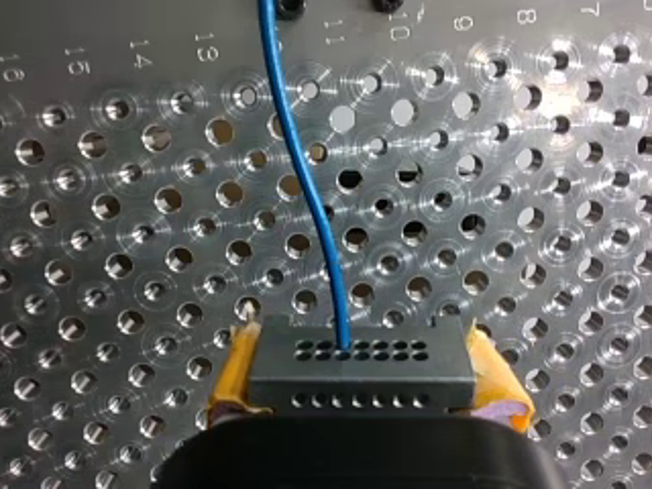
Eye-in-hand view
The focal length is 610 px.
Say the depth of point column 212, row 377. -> 21.9 centimeters
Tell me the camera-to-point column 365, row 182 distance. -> 20.3 centimeters
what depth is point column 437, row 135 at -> 20.5 centimeters
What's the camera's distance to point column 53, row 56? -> 19.4 centimeters
